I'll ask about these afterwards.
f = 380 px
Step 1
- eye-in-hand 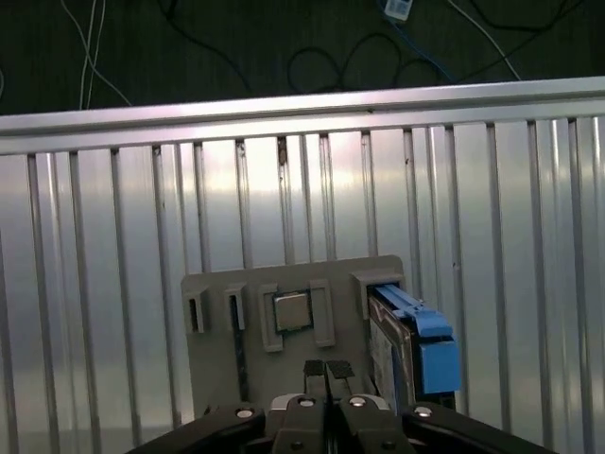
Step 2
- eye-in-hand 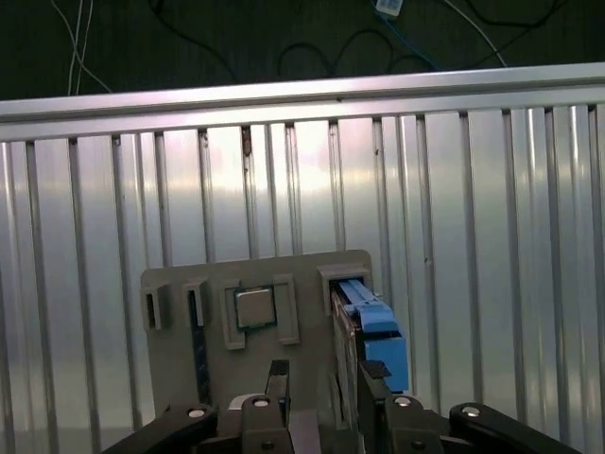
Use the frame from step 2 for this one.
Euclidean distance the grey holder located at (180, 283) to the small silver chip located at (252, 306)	2.7 inches
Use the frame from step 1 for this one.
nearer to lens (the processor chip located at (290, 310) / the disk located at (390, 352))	the disk
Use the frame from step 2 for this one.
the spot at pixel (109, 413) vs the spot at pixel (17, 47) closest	the spot at pixel (109, 413)
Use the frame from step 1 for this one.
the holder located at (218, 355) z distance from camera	13.8 inches
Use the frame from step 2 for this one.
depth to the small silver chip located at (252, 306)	12.8 inches
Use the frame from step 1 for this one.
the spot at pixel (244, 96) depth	46.4 inches
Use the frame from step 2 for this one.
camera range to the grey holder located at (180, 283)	13.2 inches
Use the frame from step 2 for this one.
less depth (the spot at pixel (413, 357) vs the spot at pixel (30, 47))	the spot at pixel (413, 357)
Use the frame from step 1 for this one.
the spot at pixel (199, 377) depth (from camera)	13.8 inches
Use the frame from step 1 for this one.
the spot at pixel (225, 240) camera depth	14.0 inches
